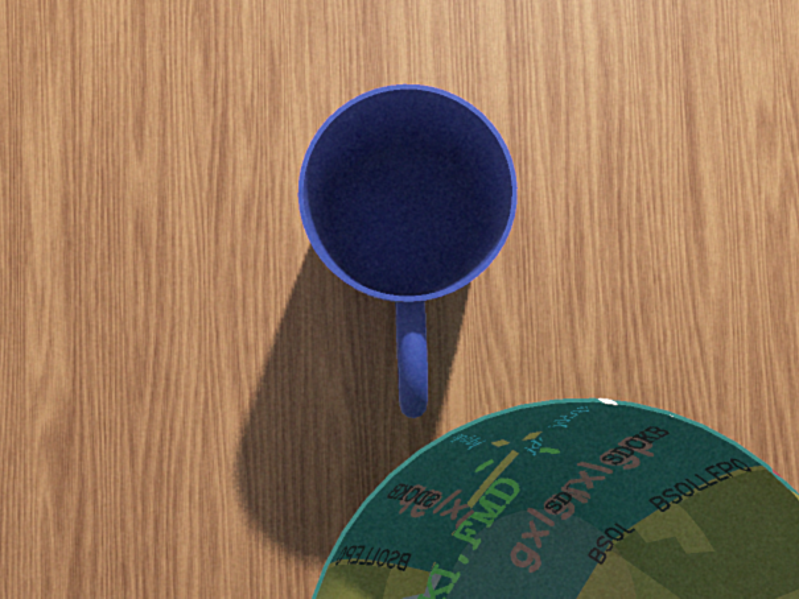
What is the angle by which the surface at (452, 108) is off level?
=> 89 degrees
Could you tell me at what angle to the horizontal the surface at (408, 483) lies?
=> 60 degrees
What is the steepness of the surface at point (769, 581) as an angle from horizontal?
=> 56 degrees
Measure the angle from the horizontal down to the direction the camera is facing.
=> 88 degrees
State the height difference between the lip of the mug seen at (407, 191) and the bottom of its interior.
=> 65mm
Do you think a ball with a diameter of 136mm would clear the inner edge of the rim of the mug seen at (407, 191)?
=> no
